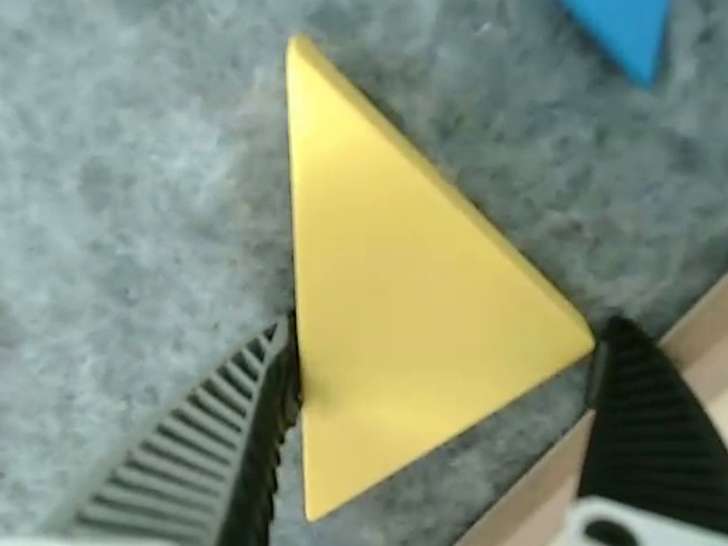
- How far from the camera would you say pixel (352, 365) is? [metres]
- approximately 0.119 metres
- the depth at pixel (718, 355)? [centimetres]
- approximately 10.6 centimetres
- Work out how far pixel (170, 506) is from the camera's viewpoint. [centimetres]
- approximately 8.1 centimetres
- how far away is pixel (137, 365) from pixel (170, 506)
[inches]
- approximately 1.8 inches
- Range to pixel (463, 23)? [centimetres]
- approximately 8.9 centimetres
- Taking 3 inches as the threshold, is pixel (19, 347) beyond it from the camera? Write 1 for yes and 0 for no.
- 1
